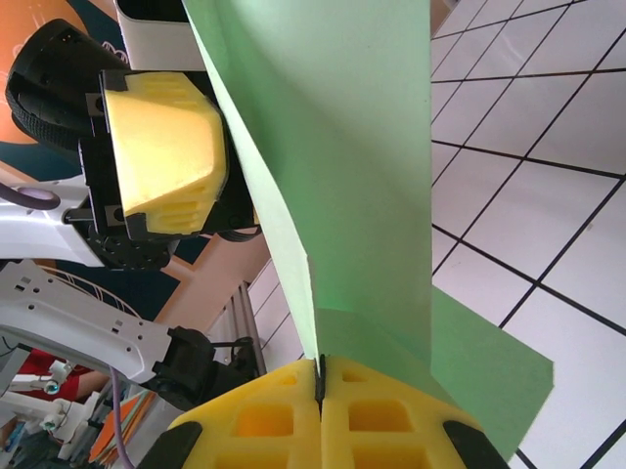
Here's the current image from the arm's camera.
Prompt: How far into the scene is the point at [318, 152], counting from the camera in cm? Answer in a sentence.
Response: The camera is 10.1 cm from the point at [318, 152].

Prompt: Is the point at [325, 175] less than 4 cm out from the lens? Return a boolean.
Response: false

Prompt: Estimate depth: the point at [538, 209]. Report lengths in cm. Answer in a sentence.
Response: I'd estimate 33.0 cm.

